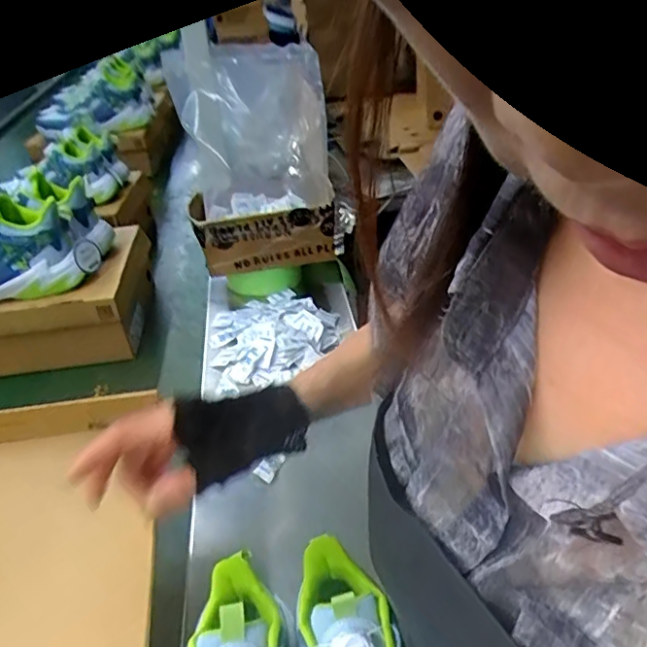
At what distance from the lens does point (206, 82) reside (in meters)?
0.891

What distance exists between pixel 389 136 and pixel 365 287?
1.449 ft

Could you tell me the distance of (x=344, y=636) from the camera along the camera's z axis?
373mm

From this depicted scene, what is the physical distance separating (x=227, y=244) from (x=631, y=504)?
0.832 meters

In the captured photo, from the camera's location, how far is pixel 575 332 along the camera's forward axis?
7.32 inches

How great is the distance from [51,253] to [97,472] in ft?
1.922

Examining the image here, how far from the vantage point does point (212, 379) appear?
2.625 feet

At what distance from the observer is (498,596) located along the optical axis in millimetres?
199

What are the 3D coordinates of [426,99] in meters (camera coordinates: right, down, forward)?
(0.287, -0.622, 1.547)

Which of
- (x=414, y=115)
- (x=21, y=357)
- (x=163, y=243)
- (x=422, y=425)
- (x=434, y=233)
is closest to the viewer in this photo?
(x=422, y=425)

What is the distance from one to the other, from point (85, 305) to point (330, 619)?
62.9cm

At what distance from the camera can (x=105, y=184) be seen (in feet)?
3.759

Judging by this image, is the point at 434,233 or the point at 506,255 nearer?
the point at 506,255

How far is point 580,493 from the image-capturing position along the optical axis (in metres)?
0.169

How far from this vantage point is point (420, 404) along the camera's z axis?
0.255 meters

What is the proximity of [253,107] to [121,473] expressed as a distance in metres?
0.708

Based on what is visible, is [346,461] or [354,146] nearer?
[346,461]

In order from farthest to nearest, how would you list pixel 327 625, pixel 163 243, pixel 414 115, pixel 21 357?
pixel 414 115 → pixel 163 243 → pixel 21 357 → pixel 327 625

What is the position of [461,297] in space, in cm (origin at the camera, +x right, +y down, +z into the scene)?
(4.9, -0.9, 19.9)

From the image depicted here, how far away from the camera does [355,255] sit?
1276 millimetres

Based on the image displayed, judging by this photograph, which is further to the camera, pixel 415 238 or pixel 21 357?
pixel 21 357

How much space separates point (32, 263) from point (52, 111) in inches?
32.29

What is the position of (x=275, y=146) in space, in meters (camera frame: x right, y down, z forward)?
(-0.082, -0.303, 0.953)
